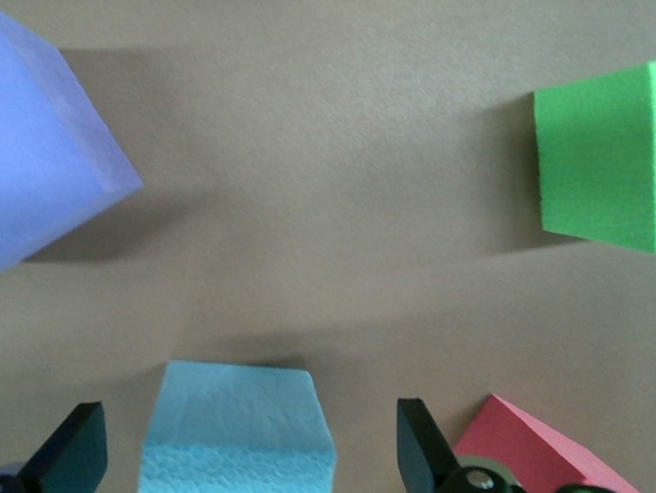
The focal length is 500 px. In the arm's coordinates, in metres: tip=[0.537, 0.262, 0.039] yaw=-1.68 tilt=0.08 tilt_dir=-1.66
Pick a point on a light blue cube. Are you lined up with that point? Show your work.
Light blue cube: pixel (234, 447)
Spot straight below the gripper: (250, 375)
Offset right in the image: about -0.006 m
Offset up in the image: about -0.008 m
Image right, in the arm's axes = (cos(yaw), sin(yaw)) = (cos(-1.68), sin(-1.68)) = (-0.109, -0.994)
Image up, in the arm's axes = (-sin(yaw), cos(yaw)) = (0.994, -0.109)
Move = offset right * image right + offset up * image up = -0.006 * (-0.109, -0.994) + (-0.008) * (0.994, -0.109) = (-0.007, 0.007) m
Target = tip + move = (0.537, 0.262) + (-0.007, 0.007) = (0.530, 0.269) m
Length of the move = sqrt((-0.007)^2 + 0.007^2) = 0.010 m
Lined up (within 0.02 m)? 0.010 < 0.02, so yes
